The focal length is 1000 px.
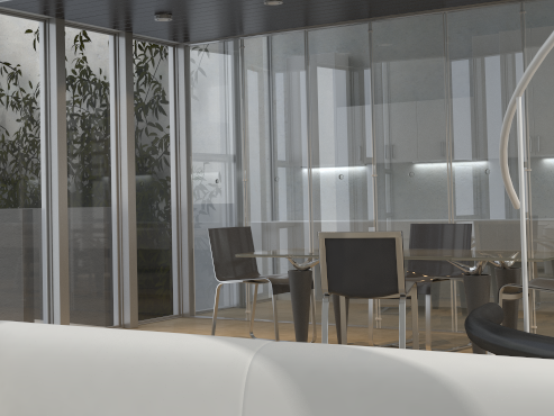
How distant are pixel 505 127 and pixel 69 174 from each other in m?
5.52

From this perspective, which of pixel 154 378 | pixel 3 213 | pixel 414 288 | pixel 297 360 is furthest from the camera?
pixel 3 213

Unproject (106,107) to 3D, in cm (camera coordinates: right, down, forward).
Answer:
(-154, -91, 891)

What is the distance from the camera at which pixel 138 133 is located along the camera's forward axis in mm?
9313

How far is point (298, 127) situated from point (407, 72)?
1167 mm

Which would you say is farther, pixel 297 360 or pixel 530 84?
pixel 530 84

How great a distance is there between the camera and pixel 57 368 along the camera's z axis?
10.7ft

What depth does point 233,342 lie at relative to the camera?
3.03 metres

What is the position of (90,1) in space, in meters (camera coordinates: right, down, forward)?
(-1.44, -1.59, 7.56)

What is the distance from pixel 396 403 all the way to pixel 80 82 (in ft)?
21.3

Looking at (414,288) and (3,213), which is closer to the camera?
(414,288)

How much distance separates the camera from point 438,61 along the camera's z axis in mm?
8458

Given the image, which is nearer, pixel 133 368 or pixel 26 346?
pixel 133 368

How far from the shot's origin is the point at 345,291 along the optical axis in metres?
6.49

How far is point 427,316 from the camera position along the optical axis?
722cm

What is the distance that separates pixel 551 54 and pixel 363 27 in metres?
1.65

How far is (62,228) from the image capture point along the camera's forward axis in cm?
824

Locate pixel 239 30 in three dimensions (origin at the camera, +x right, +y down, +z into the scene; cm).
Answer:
(-34, -163, 911)

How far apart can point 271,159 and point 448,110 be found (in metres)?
1.76

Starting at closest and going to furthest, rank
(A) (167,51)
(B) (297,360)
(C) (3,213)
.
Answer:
(B) (297,360) → (C) (3,213) → (A) (167,51)

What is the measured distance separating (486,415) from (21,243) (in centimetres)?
605

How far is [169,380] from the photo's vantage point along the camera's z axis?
9.91ft

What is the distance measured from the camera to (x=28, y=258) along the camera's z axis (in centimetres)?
806
